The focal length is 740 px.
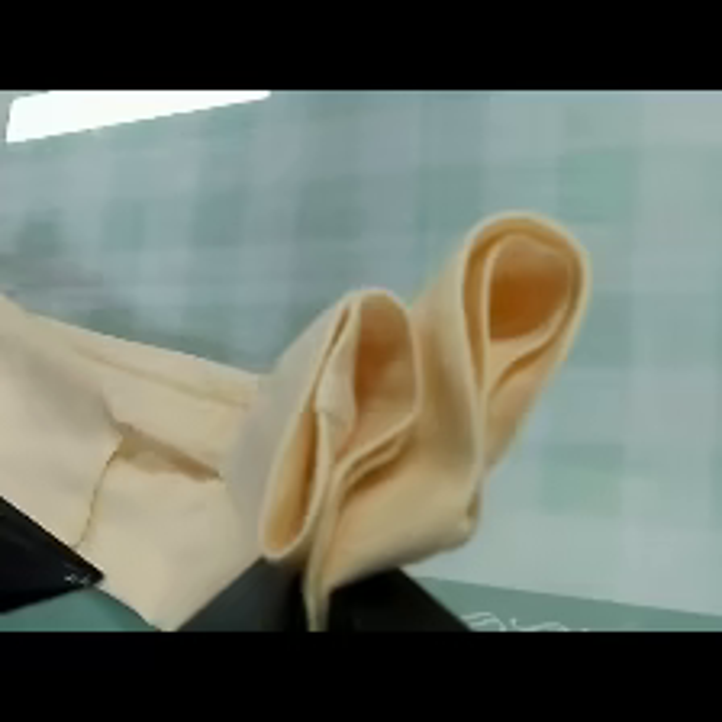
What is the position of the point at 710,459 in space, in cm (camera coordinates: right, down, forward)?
(18.9, 2.8, 35.4)

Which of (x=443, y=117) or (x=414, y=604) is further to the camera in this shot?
(x=443, y=117)

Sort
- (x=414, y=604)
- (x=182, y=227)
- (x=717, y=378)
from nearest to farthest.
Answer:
(x=414, y=604)
(x=717, y=378)
(x=182, y=227)

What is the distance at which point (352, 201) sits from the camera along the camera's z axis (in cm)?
45.0

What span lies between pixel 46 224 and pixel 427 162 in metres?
0.291

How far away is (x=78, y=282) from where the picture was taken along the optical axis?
53.1 centimetres

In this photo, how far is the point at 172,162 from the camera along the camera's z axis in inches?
20.15

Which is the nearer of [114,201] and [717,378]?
[717,378]

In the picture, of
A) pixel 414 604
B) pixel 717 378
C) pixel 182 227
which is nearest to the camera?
pixel 414 604

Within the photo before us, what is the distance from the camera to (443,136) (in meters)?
0.430

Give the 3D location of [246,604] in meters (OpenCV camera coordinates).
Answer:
(-0.013, 0.039, 0.143)

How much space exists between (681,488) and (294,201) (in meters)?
0.276

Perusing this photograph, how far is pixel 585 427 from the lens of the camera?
379mm

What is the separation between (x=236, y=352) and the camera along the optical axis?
471mm

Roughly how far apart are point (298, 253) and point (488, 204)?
0.119 meters

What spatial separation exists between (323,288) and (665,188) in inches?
7.55

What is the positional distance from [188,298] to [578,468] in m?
0.267

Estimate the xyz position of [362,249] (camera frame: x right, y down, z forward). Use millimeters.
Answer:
(29, -91, 443)

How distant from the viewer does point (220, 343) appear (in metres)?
0.477

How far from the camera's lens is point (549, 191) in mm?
401

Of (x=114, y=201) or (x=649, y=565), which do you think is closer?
(x=649, y=565)

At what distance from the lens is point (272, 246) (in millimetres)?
470

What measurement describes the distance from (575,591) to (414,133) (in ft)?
0.894
